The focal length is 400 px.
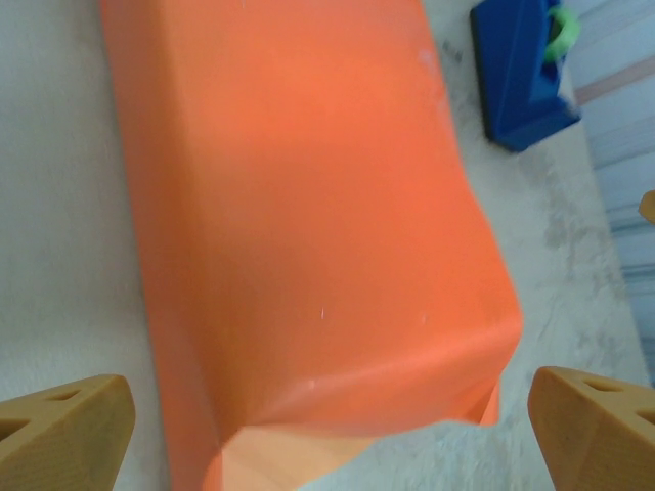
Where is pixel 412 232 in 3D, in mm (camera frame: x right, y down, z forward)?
(38, -4, 168)

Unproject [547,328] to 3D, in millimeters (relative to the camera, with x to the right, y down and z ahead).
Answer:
(219, 84, 388)

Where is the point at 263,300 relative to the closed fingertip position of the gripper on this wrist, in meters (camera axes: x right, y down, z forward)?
(-0.019, -0.016, 0.030)

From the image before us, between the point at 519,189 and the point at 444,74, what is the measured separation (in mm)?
142

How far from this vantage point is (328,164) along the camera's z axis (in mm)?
151

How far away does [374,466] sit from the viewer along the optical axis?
22.5 cm

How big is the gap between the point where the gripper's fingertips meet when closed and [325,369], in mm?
34

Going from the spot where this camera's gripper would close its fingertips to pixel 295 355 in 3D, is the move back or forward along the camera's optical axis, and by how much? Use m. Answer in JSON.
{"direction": "forward", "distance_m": 0.030}

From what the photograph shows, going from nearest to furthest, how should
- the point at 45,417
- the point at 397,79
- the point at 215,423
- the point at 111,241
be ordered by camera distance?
the point at 45,417 → the point at 215,423 → the point at 111,241 → the point at 397,79

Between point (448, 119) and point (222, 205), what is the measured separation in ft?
0.454

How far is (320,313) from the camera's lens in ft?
0.436

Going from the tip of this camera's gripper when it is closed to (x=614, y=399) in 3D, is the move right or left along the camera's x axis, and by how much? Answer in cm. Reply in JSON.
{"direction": "right", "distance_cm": 5.3}

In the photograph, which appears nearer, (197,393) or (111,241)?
(197,393)

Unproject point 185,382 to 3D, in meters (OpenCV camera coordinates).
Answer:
(-0.047, 0.047, 0.135)

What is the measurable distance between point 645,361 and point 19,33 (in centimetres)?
80.1

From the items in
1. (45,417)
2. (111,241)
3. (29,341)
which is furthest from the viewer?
(111,241)

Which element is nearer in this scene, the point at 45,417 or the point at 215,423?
the point at 45,417

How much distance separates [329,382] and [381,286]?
0.041 meters

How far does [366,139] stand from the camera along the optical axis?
167 millimetres

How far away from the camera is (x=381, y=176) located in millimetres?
167

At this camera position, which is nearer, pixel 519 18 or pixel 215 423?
pixel 215 423

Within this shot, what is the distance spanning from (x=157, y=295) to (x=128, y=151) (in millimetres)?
62

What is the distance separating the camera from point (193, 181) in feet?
0.403

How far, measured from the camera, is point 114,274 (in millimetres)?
163

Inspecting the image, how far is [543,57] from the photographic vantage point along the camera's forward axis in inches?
14.54

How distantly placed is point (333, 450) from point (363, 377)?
0.317 ft

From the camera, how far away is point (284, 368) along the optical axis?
0.121 m
